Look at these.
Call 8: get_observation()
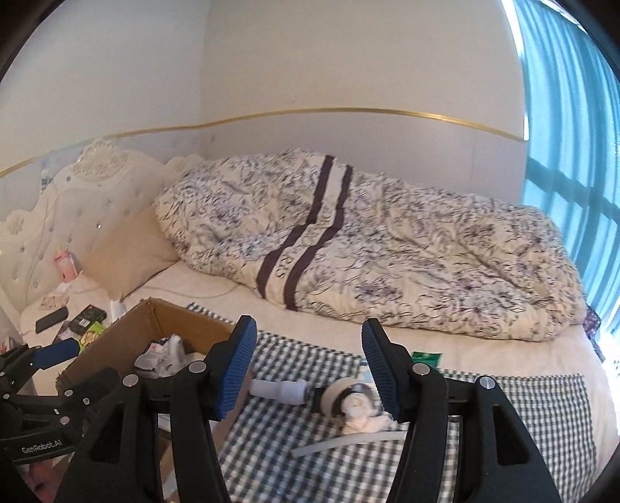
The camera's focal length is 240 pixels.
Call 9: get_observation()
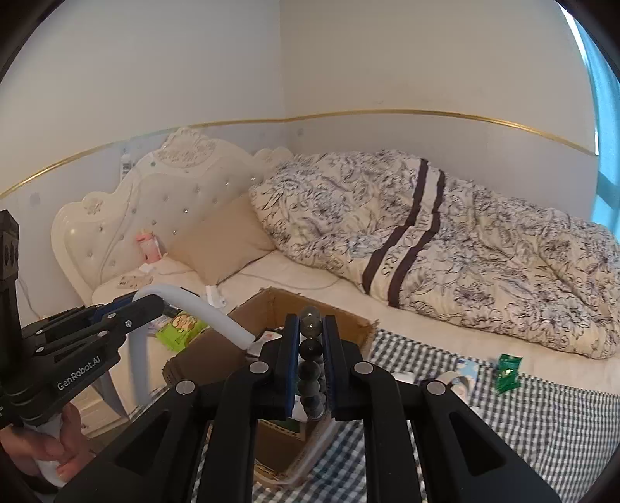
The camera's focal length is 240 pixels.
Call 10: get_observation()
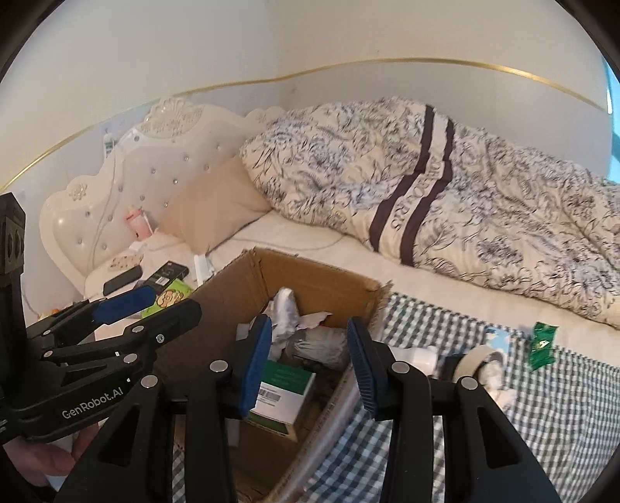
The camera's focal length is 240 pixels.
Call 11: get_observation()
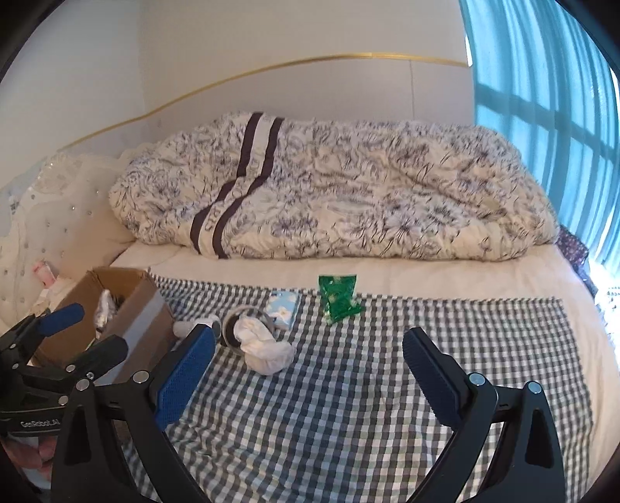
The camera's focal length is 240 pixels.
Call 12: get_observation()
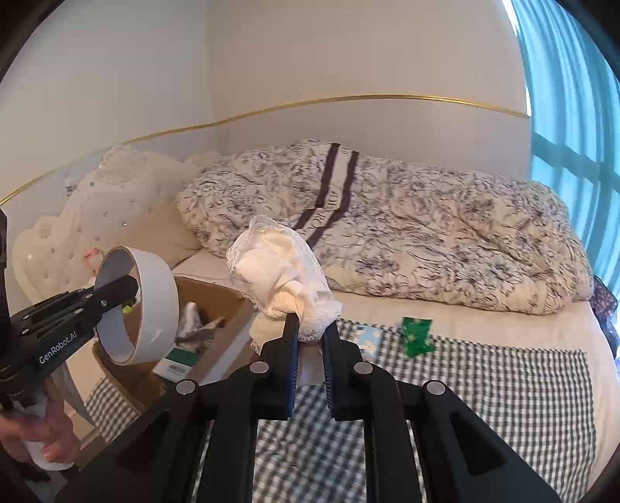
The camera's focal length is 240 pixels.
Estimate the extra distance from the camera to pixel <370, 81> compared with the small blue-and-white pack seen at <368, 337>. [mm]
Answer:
512mm
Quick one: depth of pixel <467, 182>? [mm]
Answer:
691mm
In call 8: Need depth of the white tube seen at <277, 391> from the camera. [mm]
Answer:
353mm
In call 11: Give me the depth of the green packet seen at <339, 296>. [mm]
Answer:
400mm
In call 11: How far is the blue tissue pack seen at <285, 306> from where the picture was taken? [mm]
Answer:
413mm
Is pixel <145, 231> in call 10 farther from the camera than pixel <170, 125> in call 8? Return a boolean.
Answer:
False
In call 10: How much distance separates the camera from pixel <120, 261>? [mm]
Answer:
687mm
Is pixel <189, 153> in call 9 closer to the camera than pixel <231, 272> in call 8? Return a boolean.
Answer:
False
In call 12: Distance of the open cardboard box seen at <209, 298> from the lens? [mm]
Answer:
455mm
